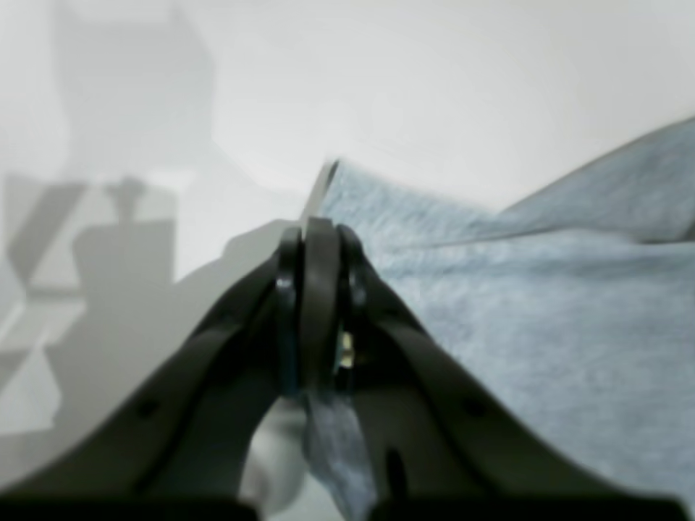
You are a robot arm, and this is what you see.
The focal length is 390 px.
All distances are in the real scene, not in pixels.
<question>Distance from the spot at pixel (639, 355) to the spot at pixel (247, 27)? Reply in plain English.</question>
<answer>The distance from the spot at pixel (247, 27) to the spot at pixel (639, 355) is 20.6 cm.</answer>
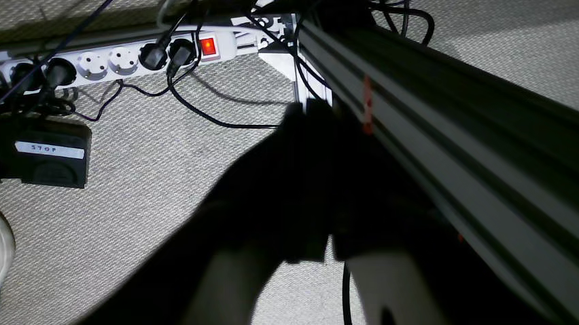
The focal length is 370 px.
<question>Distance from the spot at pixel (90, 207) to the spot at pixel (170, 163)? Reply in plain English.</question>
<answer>The distance from the spot at pixel (170, 163) to the spot at pixel (90, 207) is 20.2 cm.</answer>
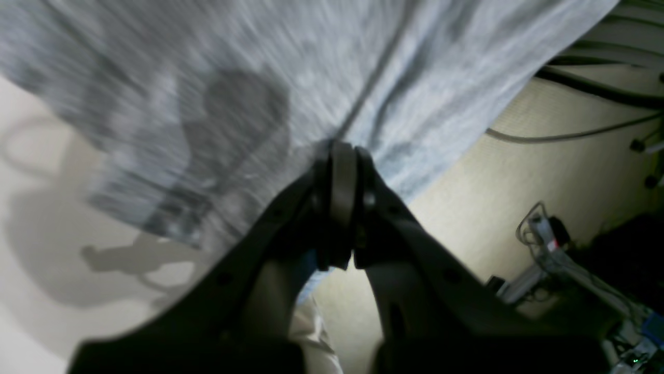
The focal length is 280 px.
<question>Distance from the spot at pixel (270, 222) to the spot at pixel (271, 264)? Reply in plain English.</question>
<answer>The distance from the spot at pixel (271, 264) to the spot at pixel (270, 222) is 1.5 cm.</answer>
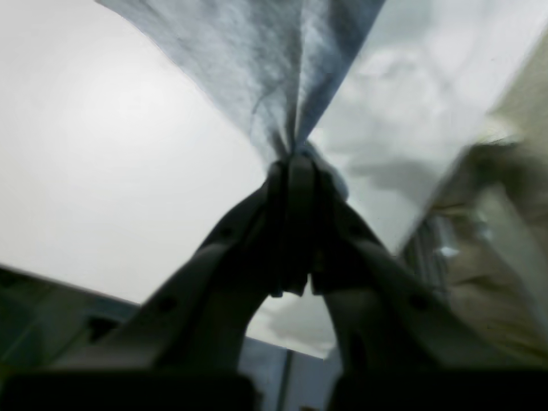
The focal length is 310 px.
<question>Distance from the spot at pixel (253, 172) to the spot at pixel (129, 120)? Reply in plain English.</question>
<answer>The distance from the spot at pixel (129, 120) to the spot at pixel (253, 172) is 14.3 cm.</answer>
